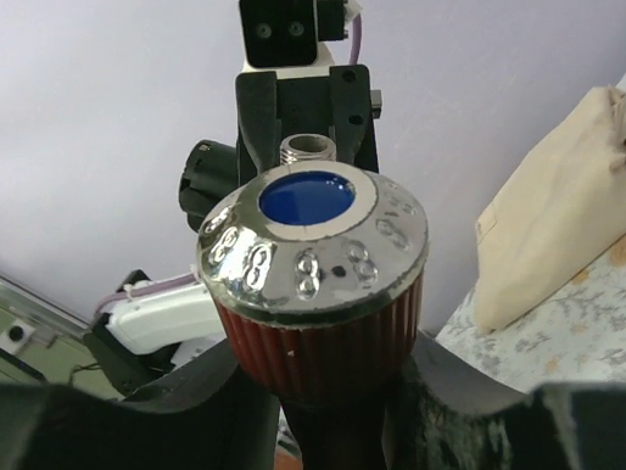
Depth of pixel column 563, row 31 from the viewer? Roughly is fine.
0.70 metres
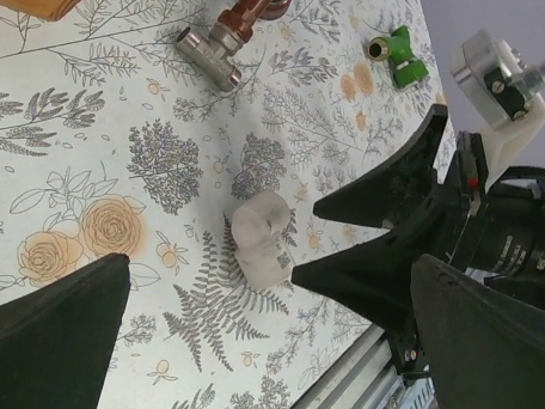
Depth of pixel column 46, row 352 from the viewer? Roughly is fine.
0.10 metres
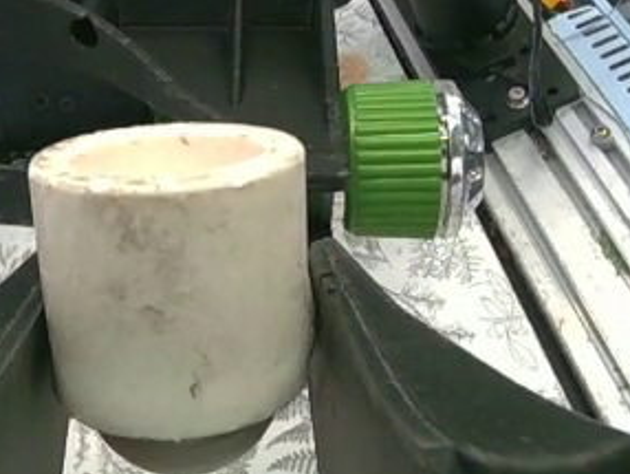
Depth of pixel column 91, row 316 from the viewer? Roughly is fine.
0.11 metres
